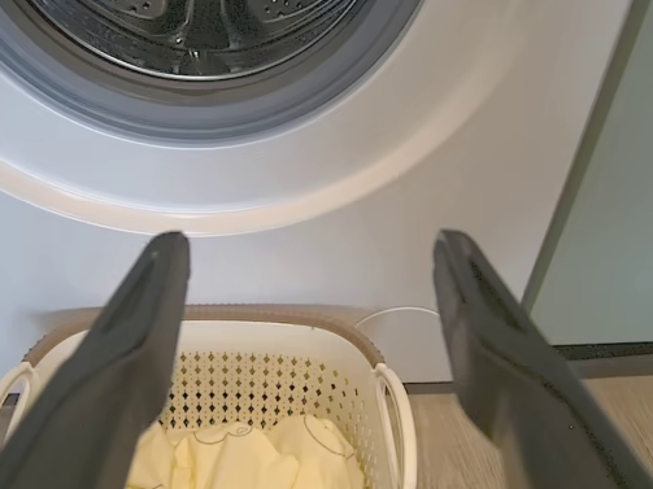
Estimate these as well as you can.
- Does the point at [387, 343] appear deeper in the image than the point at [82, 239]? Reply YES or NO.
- YES
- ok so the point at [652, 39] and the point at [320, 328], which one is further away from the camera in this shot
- the point at [320, 328]
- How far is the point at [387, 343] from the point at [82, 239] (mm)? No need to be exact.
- 295 mm
